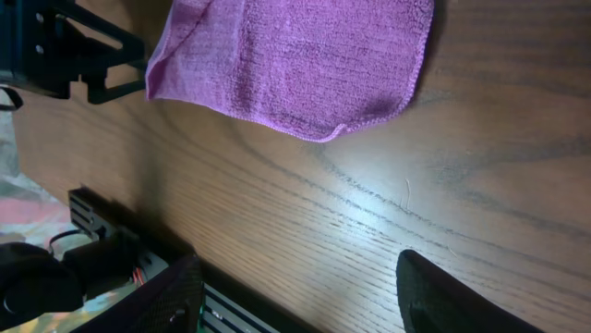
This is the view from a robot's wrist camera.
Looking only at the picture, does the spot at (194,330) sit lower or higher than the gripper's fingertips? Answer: Lower.
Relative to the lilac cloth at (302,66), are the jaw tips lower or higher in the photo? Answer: Lower.
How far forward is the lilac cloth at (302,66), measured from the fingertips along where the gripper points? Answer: 6.2in.
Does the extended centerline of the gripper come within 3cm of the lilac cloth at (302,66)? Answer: No.
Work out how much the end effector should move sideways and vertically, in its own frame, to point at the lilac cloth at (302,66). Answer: 0.2in right, then 1.8in up.
